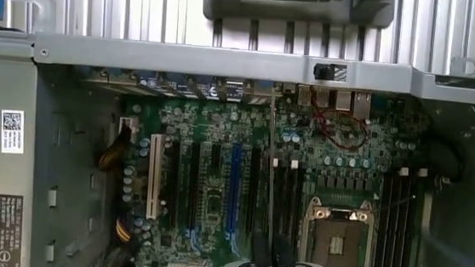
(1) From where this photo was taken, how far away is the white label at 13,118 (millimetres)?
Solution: 199 millimetres.
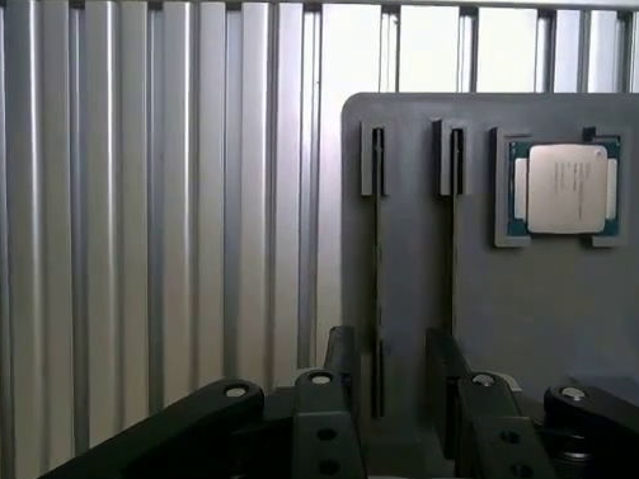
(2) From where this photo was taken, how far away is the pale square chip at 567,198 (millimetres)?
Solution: 235 millimetres.
